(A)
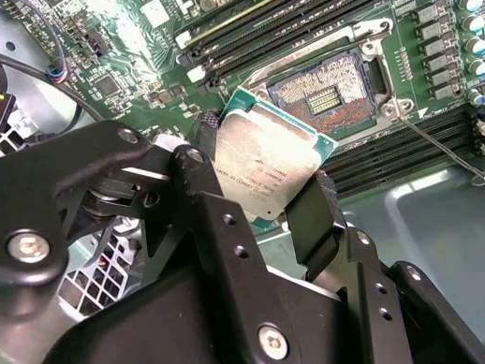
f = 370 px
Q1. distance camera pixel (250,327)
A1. 6.6 centimetres.

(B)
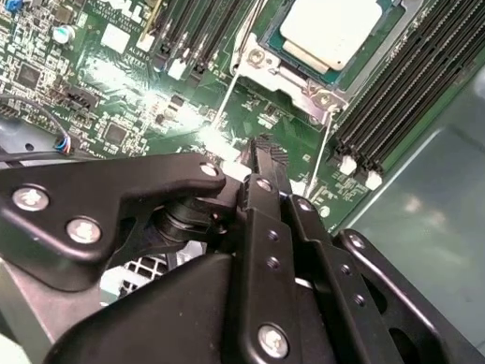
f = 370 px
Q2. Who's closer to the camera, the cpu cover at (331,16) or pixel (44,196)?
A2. Pixel (44,196).

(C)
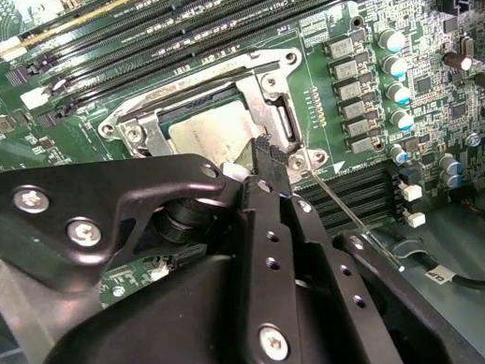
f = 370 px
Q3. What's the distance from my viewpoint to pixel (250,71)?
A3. 16.9 centimetres.

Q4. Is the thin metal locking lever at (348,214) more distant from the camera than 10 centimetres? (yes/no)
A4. Yes.

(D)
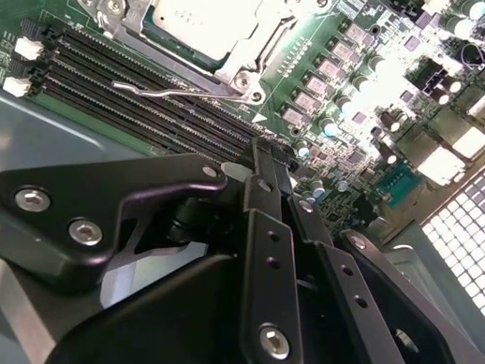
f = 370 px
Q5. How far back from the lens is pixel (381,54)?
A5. 19.4 centimetres.

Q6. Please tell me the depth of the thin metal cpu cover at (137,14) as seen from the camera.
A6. 16.5 centimetres.

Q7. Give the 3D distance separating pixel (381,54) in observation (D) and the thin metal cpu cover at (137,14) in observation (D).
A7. 12.4 centimetres.

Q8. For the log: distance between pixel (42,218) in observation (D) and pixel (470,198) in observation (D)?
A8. 20.6 centimetres.

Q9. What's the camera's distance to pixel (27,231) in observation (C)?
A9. 6.7 centimetres.

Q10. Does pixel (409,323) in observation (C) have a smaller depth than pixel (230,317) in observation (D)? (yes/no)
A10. No.

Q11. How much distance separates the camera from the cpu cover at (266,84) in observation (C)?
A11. 17.0 centimetres.

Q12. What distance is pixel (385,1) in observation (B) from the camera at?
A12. 19.1 centimetres.

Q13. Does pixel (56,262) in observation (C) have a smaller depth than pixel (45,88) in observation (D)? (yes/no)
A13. Yes.

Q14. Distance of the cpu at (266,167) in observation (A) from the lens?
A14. 15.6 centimetres.

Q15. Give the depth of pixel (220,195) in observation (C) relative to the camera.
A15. 12.0 centimetres.

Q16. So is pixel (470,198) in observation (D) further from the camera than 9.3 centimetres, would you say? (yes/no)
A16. Yes.

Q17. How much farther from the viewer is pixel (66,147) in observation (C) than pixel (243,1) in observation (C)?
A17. 3.0 centimetres.

